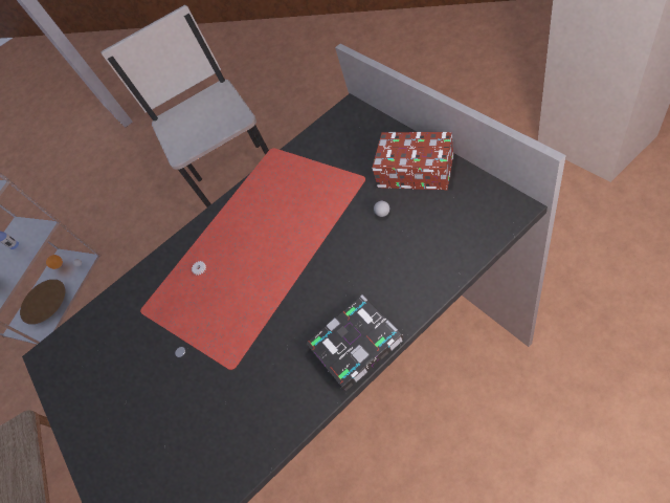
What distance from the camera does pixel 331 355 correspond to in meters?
1.046

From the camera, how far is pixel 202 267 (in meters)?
1.295

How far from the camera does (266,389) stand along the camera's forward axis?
1.077 meters

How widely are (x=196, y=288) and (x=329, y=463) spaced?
0.914m

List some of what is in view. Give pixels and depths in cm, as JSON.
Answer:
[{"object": "box", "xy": [354, 342], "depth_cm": 104.9}]

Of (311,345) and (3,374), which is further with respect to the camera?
(3,374)

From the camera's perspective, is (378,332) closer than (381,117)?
Yes

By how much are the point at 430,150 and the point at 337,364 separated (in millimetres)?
566

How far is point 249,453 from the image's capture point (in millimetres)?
1011

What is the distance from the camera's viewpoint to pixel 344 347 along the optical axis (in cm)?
104.8

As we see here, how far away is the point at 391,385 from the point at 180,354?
3.134 ft

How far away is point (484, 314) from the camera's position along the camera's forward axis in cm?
194.1

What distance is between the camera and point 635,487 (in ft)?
4.987

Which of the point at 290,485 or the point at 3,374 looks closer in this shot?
the point at 290,485

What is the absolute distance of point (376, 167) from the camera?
1231 mm

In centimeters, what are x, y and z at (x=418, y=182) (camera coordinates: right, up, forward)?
(21.0, 17.3, 124.1)

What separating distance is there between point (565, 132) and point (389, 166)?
126.9 centimetres

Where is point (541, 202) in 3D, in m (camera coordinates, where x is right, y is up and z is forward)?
(0.483, 0.114, 1.152)
